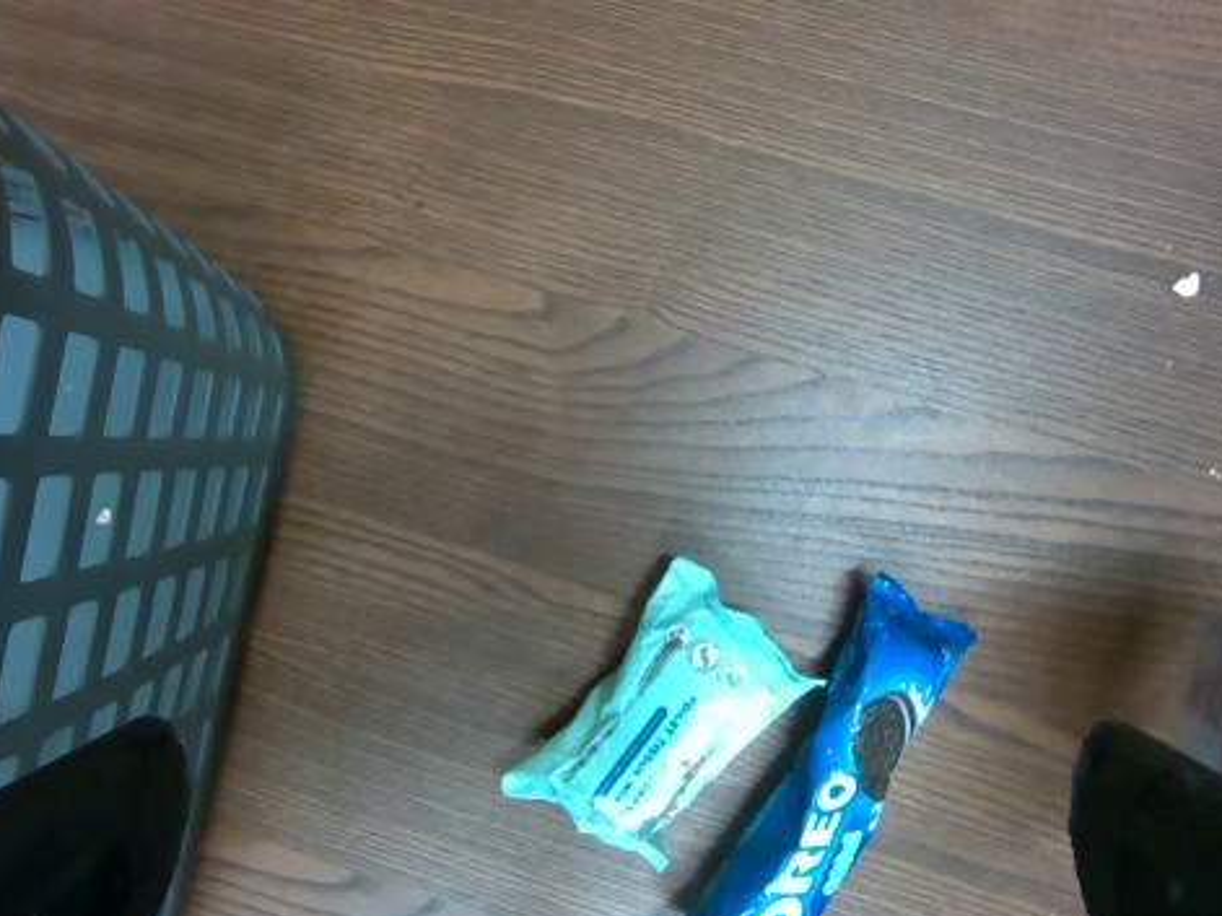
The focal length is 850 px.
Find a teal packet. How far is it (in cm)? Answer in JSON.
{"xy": [704, 686], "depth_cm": 35.7}
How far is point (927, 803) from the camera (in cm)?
38.8
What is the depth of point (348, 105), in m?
0.393
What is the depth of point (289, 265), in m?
0.395
